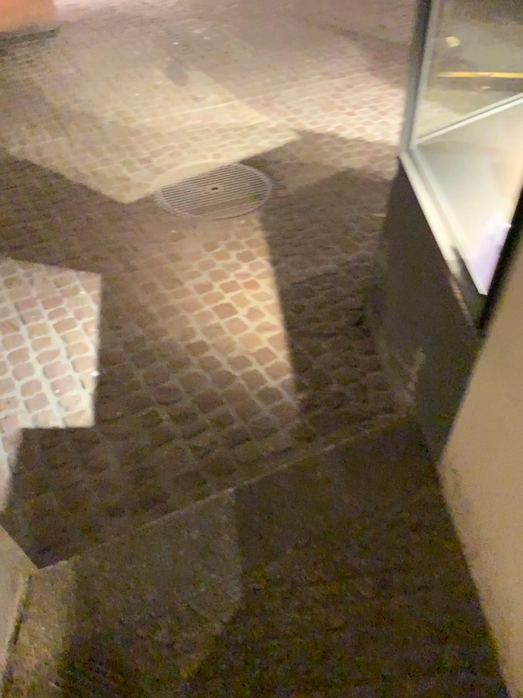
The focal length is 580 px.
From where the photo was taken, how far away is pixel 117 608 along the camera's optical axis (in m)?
1.59

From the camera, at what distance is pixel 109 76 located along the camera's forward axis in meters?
4.80

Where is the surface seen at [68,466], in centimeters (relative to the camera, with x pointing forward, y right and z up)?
(204, -68, -44)

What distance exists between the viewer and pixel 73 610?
5.20ft

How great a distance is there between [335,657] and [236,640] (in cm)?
26

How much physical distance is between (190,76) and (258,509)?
13.7ft

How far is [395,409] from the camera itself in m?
2.21

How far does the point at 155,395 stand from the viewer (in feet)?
7.47

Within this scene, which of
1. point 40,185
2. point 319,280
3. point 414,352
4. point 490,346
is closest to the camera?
point 490,346

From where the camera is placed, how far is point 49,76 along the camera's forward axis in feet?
15.6

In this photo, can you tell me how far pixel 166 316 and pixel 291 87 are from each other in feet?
9.77

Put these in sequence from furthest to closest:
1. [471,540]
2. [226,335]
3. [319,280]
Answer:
1. [319,280]
2. [226,335]
3. [471,540]

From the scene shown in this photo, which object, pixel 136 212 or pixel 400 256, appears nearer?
pixel 400 256

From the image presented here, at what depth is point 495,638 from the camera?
1.46m

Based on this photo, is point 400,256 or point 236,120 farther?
point 236,120

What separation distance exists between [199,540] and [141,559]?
0.17 metres

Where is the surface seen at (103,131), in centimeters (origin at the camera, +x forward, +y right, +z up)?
(406, -110, 148)

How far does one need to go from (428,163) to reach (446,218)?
283 mm

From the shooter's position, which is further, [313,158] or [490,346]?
[313,158]

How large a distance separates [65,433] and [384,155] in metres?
2.80

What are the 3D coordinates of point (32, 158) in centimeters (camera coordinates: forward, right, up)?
(374, -148, 119)

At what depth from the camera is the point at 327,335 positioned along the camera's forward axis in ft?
8.34

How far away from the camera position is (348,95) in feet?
15.2
